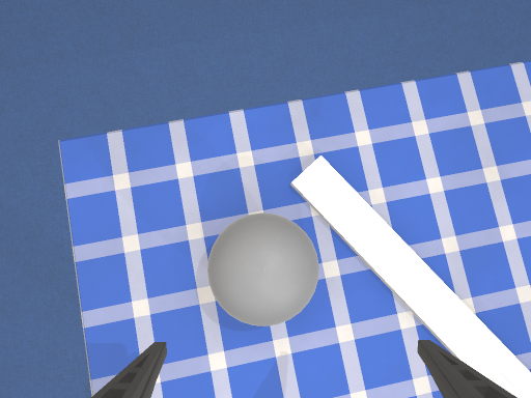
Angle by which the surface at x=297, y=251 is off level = 37°
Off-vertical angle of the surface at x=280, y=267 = 78°
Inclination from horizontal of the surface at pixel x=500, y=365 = 0°
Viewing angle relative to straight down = 9°
